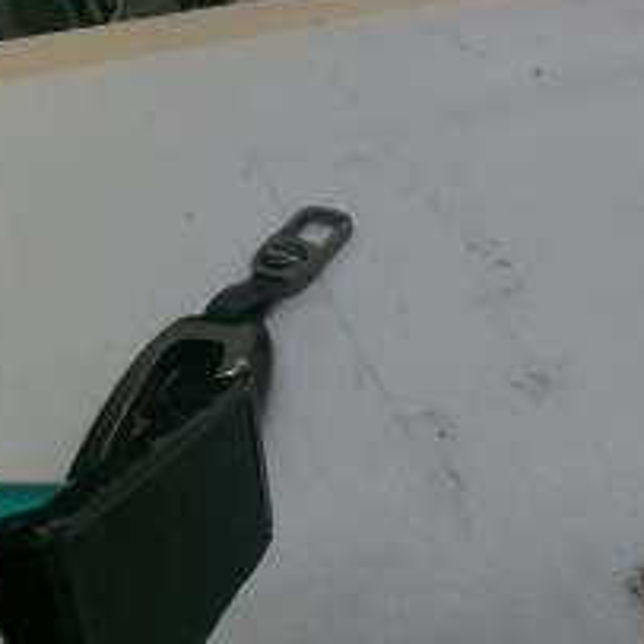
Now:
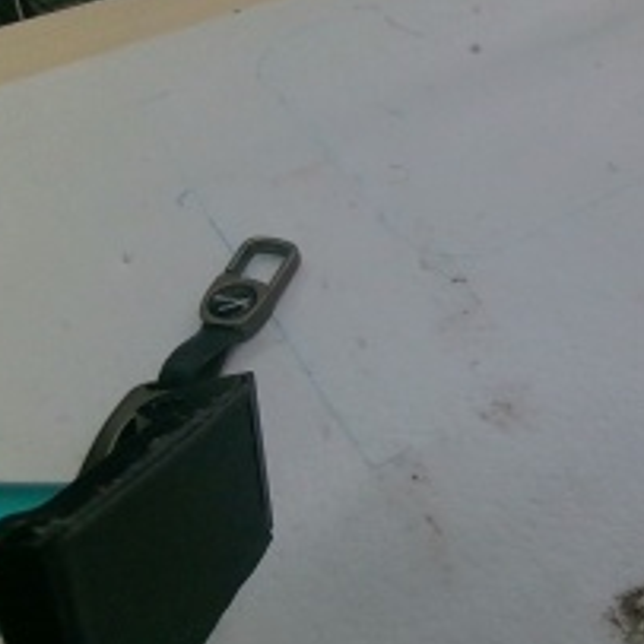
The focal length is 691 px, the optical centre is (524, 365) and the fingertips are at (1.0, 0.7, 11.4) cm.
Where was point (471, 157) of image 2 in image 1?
[525, 160]
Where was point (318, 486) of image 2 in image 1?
[345, 432]
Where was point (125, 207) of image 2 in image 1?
[191, 172]
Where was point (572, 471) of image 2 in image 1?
[602, 444]
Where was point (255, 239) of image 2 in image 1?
[311, 208]
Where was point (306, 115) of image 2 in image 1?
[371, 111]
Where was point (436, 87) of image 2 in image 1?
[497, 99]
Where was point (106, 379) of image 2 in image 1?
[152, 315]
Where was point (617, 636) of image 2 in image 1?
[636, 605]
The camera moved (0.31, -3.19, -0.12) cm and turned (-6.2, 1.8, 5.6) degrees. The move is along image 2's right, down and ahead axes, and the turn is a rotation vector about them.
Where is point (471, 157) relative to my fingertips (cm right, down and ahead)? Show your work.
In image 1: (525, 160)
Lens distortion: small
With the camera's turn undone = (525, 160) rotated by (6.2, -1.8, -5.6) degrees = (478, 78)
Shift in y = 78 − 157 = -79 px
Pixels from centre = 78 − 365 = -287 px
Depth = (focal length × move down − pixels from centre × move ahead) / shift = (691 × (-3.19) − (-287) × (-0.12)) / (-79) = (-2204.29 − 34.44) / (-79) = -2238.73 / (-79) = 28.3 cm
Right of the camera = (x − centre x) × depth / focal length = (471 − 524) × 28.3 / 691 = -2.2 cm
Down from the camera = (y − centre y) × depth / focal length = (157 − 365) × 28.3 / 691 = -8.5 cm
Offset = (right, down, depth) − fingertips = (-2.2, -8.5, 28.3) − (1.0, 0.7, 11.4) = (-3.2, -9.2, 16.9) cm
Between the fingers? no
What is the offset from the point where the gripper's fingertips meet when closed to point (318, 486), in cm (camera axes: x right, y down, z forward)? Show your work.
In image 1: (345, 432)
Lens distortion: small
With the camera's turn undone = (345, 432) rotated by (6.2, -1.8, -5.6) degrees = (327, 376)
Shift in y = 376 − 486 = -110 px
Pixels from centre = 376 − 365 = 11 px
Depth = (focal length × move down − pixels from centre × move ahead) / shift = (691 × (-3.19) − 11 × (-0.12)) / (-110) = (-2204.29 − (-1.32)) / (-110) = -2202.97 / (-110) = 20.0 cm
Right of the camera = (x − centre x) × depth / focal length = (318 − 524) × 20.0 / 691 = -6.0 cm
Down from the camera = (y − centre y) × depth / focal length = (486 − 365) × 20.0 / 691 = 3.5 cm
Offset = (right, down, depth) − fingertips = (-6.0, 3.5, 20.0) − (1.0, 0.7, 11.4) = (-7.0, 2.8, 8.6) cm
Between the fingers? no
